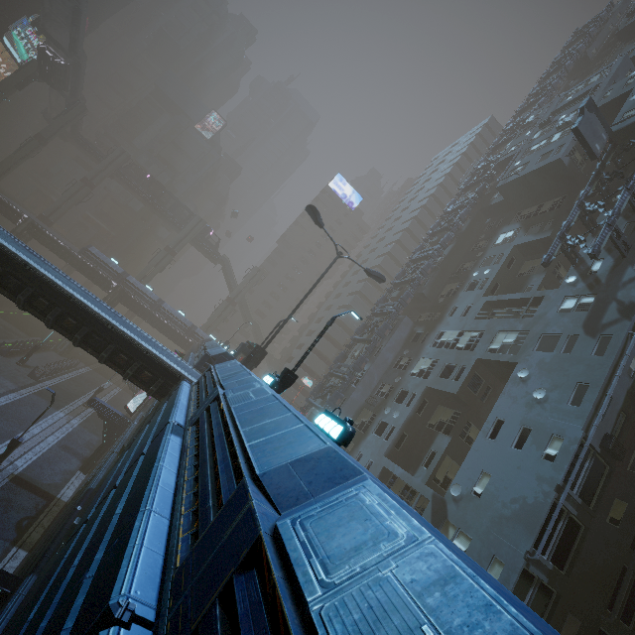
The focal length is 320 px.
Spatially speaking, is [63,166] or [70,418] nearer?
[70,418]

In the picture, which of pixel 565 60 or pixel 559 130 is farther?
pixel 565 60

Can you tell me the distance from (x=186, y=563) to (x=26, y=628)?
13.0 feet

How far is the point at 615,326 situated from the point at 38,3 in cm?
8013

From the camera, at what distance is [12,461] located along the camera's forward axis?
69.4ft

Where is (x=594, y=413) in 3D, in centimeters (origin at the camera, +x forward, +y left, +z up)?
(1453, -1269, -438)

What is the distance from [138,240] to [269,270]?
29407mm

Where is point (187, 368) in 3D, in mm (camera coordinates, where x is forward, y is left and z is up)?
(17469, 7179, -2811)

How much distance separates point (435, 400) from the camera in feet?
79.7

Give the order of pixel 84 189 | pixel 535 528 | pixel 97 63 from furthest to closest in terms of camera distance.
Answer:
pixel 97 63, pixel 84 189, pixel 535 528

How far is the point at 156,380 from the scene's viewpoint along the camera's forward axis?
15.4 meters

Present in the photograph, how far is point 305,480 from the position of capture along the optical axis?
3500mm

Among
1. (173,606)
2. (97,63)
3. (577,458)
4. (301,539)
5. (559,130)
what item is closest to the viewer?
(301,539)

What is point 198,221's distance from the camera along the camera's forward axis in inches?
2329

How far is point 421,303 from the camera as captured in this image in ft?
109

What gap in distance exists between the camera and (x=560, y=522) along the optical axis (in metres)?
13.7

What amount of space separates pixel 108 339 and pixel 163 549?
14.1 meters

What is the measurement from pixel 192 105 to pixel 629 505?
95.5 m

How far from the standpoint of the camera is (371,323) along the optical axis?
32.8 meters

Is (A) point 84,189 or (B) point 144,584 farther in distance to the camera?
(A) point 84,189

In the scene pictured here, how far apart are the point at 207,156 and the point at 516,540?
8408cm

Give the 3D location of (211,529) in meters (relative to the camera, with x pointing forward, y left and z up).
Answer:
(3.31, 1.10, -2.21)

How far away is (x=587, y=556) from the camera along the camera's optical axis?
15.8m
